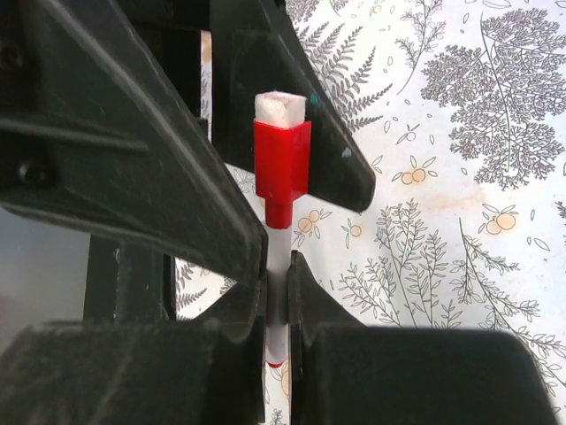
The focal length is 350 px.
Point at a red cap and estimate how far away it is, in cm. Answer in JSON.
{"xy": [281, 150], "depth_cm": 9.4}
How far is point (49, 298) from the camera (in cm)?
42.3
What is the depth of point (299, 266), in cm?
12.3
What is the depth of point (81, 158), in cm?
9.1
